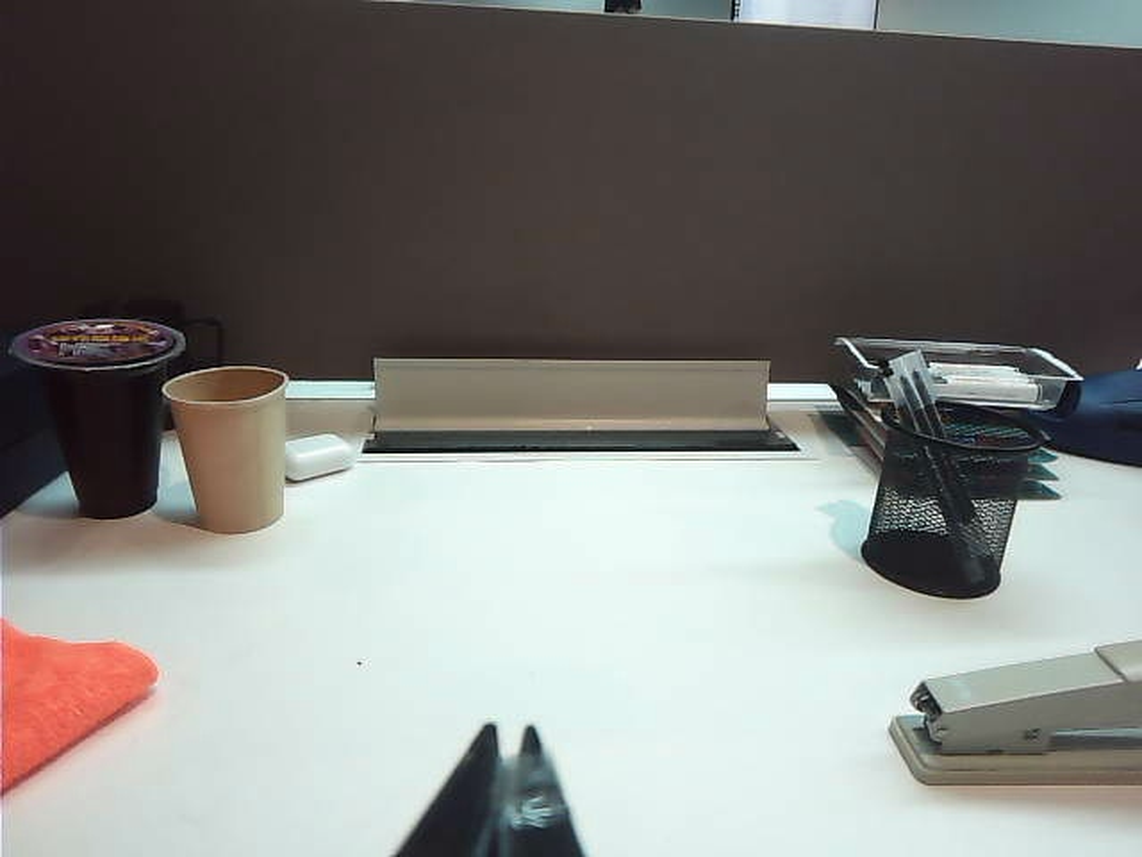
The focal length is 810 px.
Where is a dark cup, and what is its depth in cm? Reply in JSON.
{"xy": [102, 415], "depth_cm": 50.9}
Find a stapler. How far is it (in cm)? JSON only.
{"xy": [1035, 711], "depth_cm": 34.6}
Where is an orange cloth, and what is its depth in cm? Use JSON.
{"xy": [56, 697], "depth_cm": 35.4}
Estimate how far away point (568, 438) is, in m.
0.717
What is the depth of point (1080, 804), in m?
0.340
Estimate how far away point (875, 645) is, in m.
0.443
